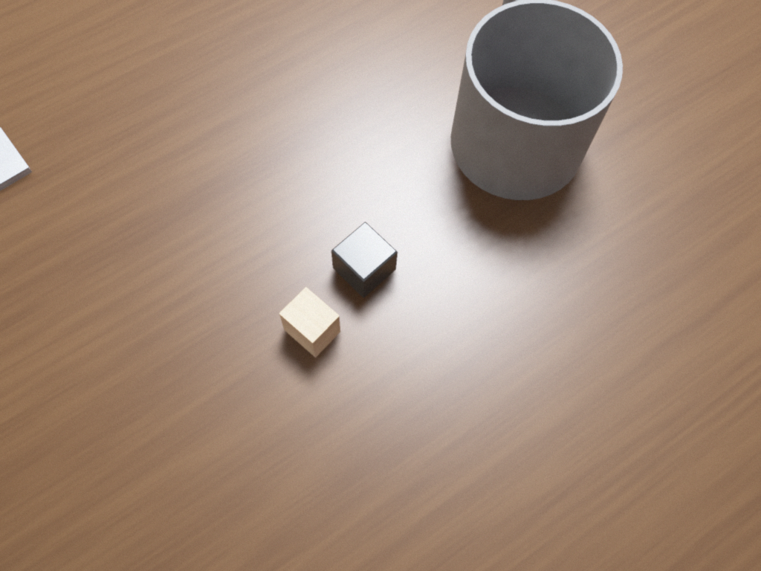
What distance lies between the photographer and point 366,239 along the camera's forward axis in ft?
1.46

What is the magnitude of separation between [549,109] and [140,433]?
1.086 ft

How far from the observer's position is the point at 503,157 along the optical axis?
0.45m

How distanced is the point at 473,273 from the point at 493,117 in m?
0.10

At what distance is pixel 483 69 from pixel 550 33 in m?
0.05

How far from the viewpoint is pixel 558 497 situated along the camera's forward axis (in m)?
0.42

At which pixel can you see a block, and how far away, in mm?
[364,259], 438 mm

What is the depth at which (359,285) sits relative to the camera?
446 mm

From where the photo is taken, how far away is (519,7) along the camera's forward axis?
1.460ft

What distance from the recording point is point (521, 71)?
0.50 meters

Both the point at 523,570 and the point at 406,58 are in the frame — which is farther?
the point at 406,58

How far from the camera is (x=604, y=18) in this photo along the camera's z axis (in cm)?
54.6

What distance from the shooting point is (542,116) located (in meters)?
0.51

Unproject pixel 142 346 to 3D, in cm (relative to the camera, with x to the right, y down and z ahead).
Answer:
(-14.0, 3.6, 44.4)

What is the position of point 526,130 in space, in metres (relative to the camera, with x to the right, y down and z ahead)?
(0.081, -0.086, 0.418)

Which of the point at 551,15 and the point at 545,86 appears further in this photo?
the point at 545,86

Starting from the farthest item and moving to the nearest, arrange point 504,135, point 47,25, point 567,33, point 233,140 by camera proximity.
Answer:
point 47,25 > point 233,140 > point 567,33 > point 504,135

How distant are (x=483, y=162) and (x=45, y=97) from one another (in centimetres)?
29.7
